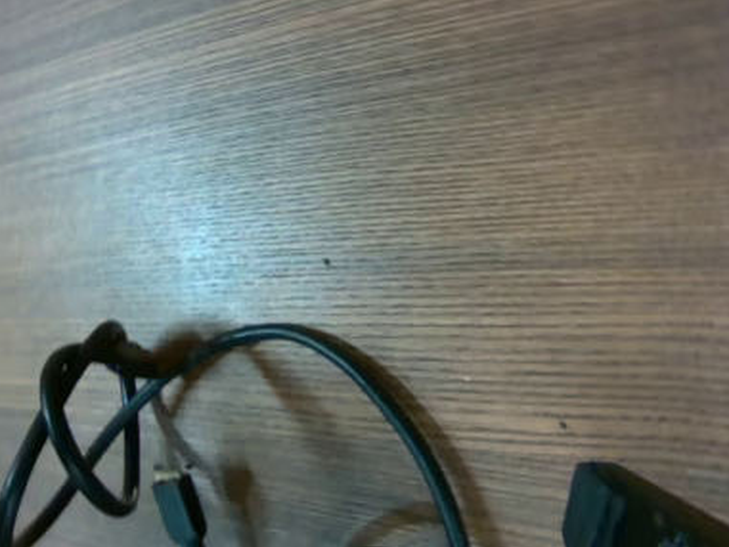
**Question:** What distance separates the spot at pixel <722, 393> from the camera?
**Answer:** 16.4 cm

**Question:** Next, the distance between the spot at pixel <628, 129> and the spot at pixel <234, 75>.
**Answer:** 12.9 cm

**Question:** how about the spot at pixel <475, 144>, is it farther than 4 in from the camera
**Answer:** yes

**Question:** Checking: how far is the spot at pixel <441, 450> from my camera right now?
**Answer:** 18.9 cm

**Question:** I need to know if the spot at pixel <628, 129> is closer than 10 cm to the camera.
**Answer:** no

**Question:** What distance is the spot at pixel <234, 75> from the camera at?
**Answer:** 21.8 cm

